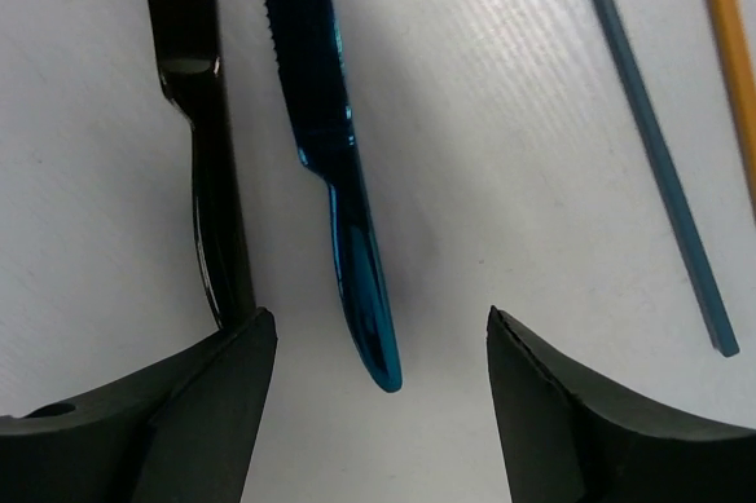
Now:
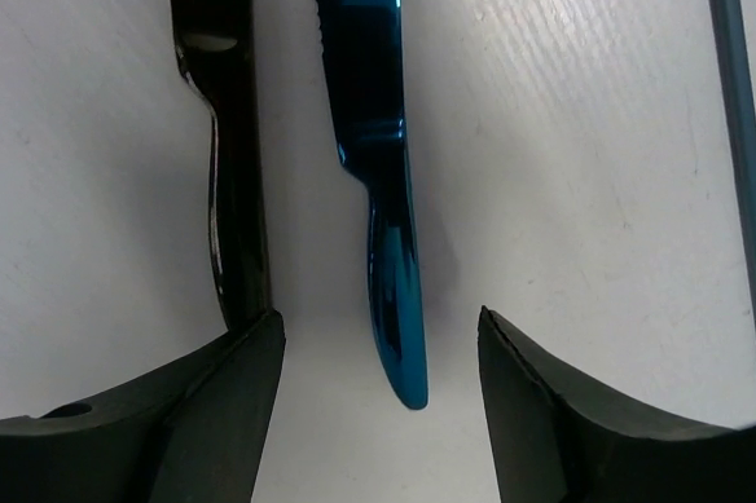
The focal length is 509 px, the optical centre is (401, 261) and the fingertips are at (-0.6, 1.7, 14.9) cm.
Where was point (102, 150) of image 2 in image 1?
[103, 166]
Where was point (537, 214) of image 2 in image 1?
[478, 200]
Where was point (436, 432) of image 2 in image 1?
[414, 415]
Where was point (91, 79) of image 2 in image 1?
[92, 105]
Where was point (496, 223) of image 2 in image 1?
[444, 209]
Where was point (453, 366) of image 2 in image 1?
[422, 348]
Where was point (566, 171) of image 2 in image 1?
[497, 158]
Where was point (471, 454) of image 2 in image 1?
[452, 438]
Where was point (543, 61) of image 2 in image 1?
[463, 64]
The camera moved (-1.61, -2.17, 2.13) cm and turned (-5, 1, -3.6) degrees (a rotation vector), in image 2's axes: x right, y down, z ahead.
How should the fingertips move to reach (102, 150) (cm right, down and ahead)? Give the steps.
In image 1: (103, 166)
Lens distortion: small
Corrected for the turn = (103, 166) rotated by (5, -1, 3.6) degrees = (92, 98)
Parallax in y = 98 - 150 = -52 px
Pixels from centre = 98 - 261 = -163 px
Depth = (focal length * move down - pixels from centre * move ahead) / parallax = (509 * (-2.17) - (-163) * 2.13) / (-52) = (-1104.53 - (-347.19)) / (-52) = -757.34 / (-52) = 14.6 cm
Right of the camera = (x - centre x) * depth / focal length = (102 - 401) * 14.6 / 509 = -8.6 cm
Down from the camera = (y - centre y) * depth / focal length = (150 - 261) * 14.6 / 509 = -3.2 cm
Offset = (right, down, depth) - fingertips = (-8.6, -3.2, 14.6) - (-0.6, 1.7, 14.9) = (-8.0, -4.9, -0.3) cm
Between the fingers? no
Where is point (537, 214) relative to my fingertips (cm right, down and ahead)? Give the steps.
In image 1: (478, 200)
Lens distortion: small
Corrected for the turn = (478, 200) rotated by (5, -1, 3.6) degrees = (475, 159)
Parallax in x = 475 - 537 = -62 px
Pixels from centre = 475 - 401 = 74 px
Depth = (focal length * move right - pixels from centre * move ahead) / parallax = (509 * (-1.61) - 74 * 2.13) / (-62) = (-819.49 - 157.62) / (-62) = -977.11 / (-62) = 15.8 cm
Right of the camera = (x - centre x) * depth / focal length = (537 - 401) * 15.8 / 509 = 4.2 cm
Down from the camera = (y - centre y) * depth / focal length = (214 - 261) * 15.8 / 509 = -1.5 cm
Offset = (right, down, depth) - fingertips = (4.2, -1.5, 15.8) - (-0.6, 1.7, 14.9) = (4.8, -3.2, 0.9) cm
Between the fingers? no
